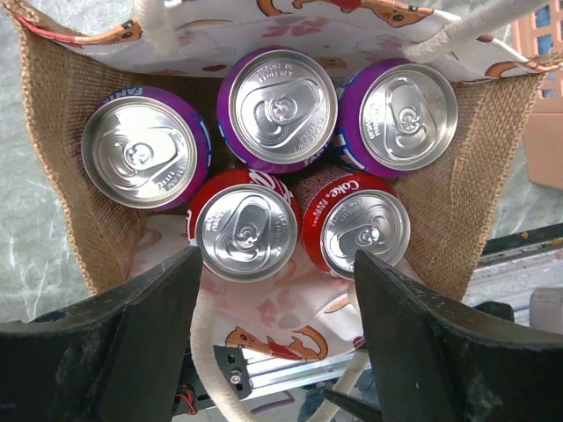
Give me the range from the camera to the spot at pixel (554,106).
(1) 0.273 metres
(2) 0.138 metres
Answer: (1) 0.273 metres
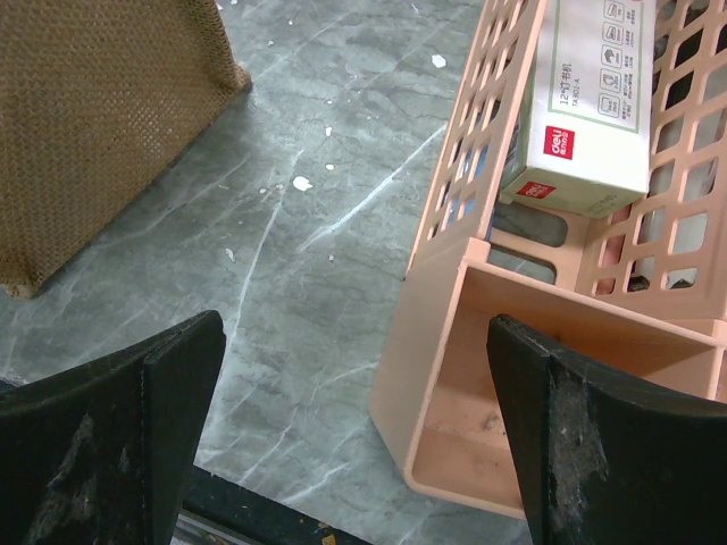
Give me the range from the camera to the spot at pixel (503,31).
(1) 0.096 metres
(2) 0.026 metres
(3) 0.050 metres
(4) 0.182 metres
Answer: (4) 0.182 metres
